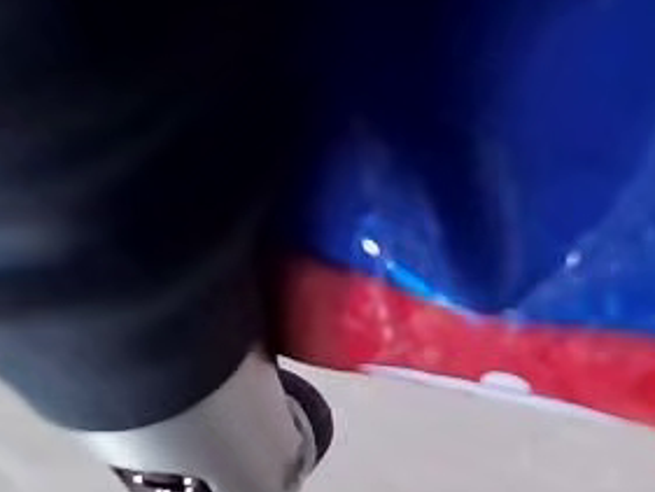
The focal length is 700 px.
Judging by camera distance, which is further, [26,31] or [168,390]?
[168,390]

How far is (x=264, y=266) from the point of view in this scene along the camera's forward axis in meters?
0.087

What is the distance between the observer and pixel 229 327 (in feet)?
0.267

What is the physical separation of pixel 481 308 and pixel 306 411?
1.50 inches

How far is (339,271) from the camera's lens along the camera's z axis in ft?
0.278

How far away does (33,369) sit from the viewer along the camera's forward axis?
0.254 ft

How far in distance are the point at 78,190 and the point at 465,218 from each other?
0.038 meters

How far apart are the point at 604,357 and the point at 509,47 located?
3.2 centimetres

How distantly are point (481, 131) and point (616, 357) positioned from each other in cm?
2.7

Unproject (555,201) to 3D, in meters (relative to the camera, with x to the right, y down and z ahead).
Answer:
(0.022, -0.004, 0.070)

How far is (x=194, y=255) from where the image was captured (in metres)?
0.073

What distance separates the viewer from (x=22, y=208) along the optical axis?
61mm

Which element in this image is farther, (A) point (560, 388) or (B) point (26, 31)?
(A) point (560, 388)

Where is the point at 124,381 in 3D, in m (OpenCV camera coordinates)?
(-0.023, 0.015, 0.079)

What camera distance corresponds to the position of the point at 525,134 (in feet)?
0.229

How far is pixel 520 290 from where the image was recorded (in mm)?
74

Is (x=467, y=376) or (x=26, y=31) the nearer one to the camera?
(x=26, y=31)

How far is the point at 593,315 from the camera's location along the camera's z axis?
0.071m

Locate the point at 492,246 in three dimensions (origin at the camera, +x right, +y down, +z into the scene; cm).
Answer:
(1.7, 0.0, 7.5)

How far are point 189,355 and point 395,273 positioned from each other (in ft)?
0.083

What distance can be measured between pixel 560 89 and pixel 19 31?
0.147 ft
